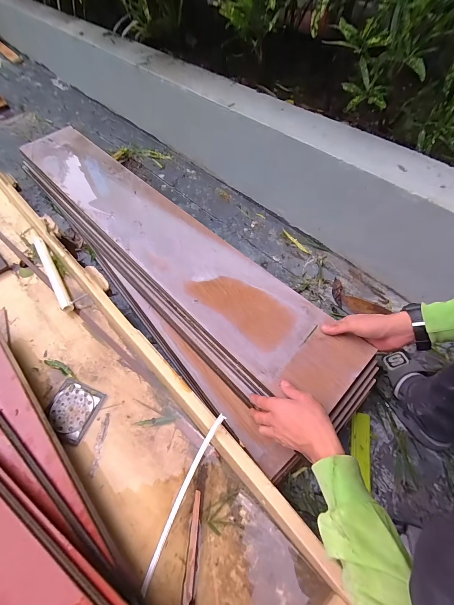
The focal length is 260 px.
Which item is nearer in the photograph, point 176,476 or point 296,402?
point 296,402

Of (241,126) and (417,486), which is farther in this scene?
(241,126)

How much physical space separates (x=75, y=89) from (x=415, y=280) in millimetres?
1854

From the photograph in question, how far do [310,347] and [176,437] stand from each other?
12.17 inches

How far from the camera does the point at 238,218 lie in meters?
0.853

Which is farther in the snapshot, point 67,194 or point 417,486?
point 67,194

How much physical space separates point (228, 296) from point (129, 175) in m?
0.536

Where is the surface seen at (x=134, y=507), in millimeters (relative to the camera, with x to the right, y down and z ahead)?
(-156, 346, 434)

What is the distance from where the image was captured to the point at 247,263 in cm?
59.0

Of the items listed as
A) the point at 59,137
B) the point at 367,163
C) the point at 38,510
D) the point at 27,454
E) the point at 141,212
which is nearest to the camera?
the point at 38,510

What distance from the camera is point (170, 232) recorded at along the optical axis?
0.667 m

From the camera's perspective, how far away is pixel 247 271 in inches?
22.78

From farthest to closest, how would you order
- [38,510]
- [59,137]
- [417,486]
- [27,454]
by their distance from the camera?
[59,137], [417,486], [27,454], [38,510]

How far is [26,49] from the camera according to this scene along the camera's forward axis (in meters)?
1.611

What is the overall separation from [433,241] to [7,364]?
0.901m

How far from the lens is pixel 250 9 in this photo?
623 millimetres

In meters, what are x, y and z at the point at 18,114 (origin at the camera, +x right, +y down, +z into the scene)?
(-1.023, -0.926, 1.264)

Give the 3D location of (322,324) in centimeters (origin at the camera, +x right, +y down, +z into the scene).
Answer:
(18.4, 4.3, 49.7)

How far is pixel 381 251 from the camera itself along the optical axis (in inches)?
24.94

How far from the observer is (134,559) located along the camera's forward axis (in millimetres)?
394

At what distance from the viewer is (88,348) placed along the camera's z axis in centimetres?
58.6

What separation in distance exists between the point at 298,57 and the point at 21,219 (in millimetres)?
1182

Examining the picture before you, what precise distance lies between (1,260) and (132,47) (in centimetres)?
94.8
